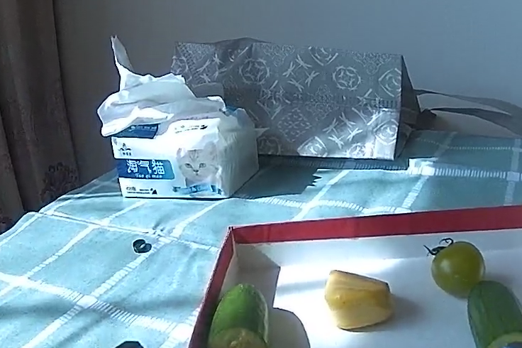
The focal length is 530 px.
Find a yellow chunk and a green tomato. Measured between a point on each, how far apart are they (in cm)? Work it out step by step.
Yellow chunk: at (356, 300), depth ≈ 30.7 cm
Green tomato: at (458, 267), depth ≈ 33.0 cm
Offset across the image ≈ 6.9 cm
Depth offset = 33.0 − 30.7 = 2.3 cm
Total distance = √(offset across the image² + depth offset²) = √(6.9² + 2.3²) = 7.3 cm
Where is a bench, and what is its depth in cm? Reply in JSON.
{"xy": [57, 263], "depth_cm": 41.6}
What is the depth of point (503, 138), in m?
0.652
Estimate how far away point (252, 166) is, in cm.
57.4
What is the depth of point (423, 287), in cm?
34.8
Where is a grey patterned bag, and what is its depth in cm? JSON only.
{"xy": [312, 107], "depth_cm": 59.0}
